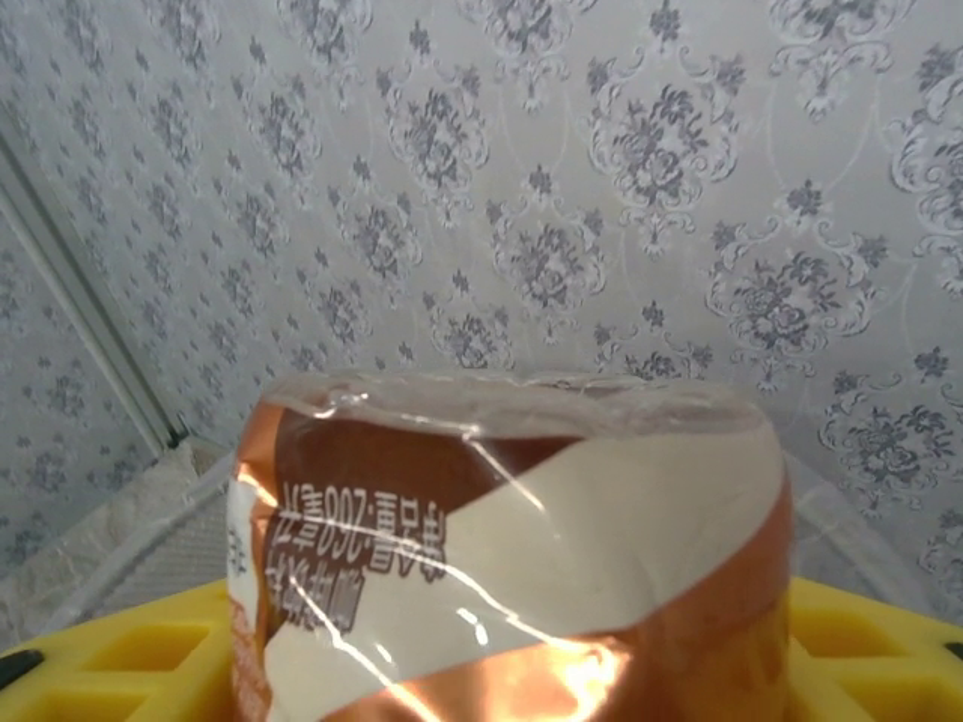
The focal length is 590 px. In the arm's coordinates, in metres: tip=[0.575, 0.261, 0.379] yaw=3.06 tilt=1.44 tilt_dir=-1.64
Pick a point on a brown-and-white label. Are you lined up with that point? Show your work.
Brown-and-white label: pixel (512, 557)
Where the gripper would land if it went straight down: (490, 584)
Gap right in the image ≈ 0.006 m
Gap up in the image ≈ -0.026 m (measured in the arm's xy plane; from this camera angle, the point appears above the landing spot)
Image right, in the arm's axes = (cos(yaw), sin(yaw)) = (cos(3.06), sin(3.06)) = (-0.997, 0.082)
Image up, in the arm's axes = (-sin(yaw), cos(yaw)) = (-0.082, -0.997)
Move = gap right × image right + gap up × image up = 0.006 × (-0.997, 0.082) + (-0.026) × (-0.082, -0.997) = (-0.004, 0.026) m
Target = tip + move = (0.575, 0.261) + (-0.004, 0.026) = (0.571, 0.287) m
Length of the move = √((-0.004)² + 0.026²) = 0.026 m
Lined up (within 0.02 m)? 0.026 ≥ 0.02, so no
